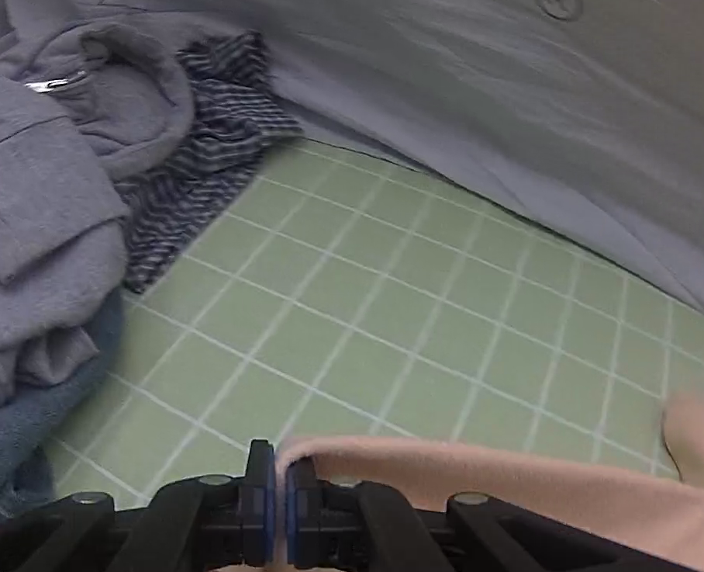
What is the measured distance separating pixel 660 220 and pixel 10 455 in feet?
1.388

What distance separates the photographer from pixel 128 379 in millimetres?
289

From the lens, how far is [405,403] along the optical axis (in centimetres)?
30.0

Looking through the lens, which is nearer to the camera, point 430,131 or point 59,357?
point 59,357

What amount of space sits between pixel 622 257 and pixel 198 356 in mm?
302

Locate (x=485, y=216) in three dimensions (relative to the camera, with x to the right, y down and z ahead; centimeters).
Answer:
(9.9, -5.1, 41.5)

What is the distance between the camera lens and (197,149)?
0.397m

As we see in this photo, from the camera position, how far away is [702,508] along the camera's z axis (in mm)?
248

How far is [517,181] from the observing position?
41.1 centimetres

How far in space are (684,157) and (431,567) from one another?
1.188 ft

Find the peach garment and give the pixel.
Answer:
(591, 499)

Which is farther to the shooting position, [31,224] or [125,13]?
[125,13]

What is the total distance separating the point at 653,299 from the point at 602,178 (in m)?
0.093

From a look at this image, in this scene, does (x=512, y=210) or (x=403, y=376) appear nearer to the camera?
(x=403, y=376)

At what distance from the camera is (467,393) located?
1.010ft

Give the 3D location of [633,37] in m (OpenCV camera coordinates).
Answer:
(0.175, -0.152, 0.301)

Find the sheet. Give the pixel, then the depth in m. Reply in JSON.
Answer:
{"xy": [359, 296], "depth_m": 0.348}

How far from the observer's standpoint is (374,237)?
1.263 feet

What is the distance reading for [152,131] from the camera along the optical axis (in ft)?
1.160
